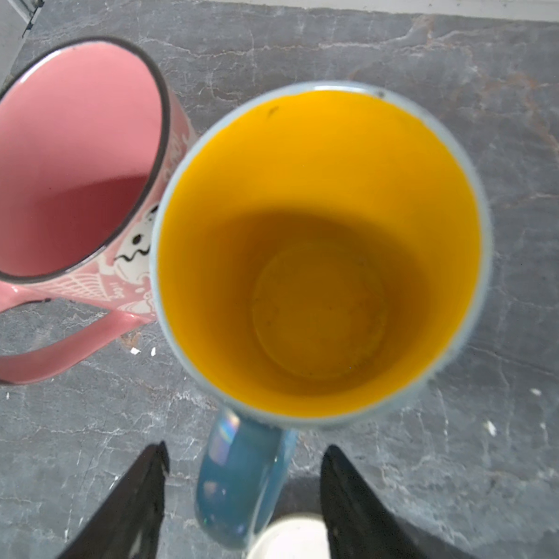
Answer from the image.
Between the claim that the blue handle seen at x=241, y=483 is further left than the upright pink mug seen at x=62, y=159 and the claim that the upright pink mug seen at x=62, y=159 is further left than the blue handle seen at x=241, y=483, which is mistaken, the second claim or the first claim?
=> The first claim
If you traced a finger across the picture starting from its left side, would it hit the upright pink mug seen at x=62, y=159 after the blue handle seen at x=241, y=483?
=> No
If I tell someone to run a cable straight from the camera to one object, which needs less cable, the blue handle seen at x=241, y=483 or the upright pink mug seen at x=62, y=159?
=> The blue handle
A time-of-flight sensor at the camera times light round trips. Which gives the shorter round trip: the upright pink mug seen at x=62, y=159 or the blue handle seen at x=241, y=483?
=> The blue handle
Trimming the picture strip by strip from its top, does the upright pink mug seen at x=62, y=159 survive longer than the blue handle seen at x=241, y=483?
=> No
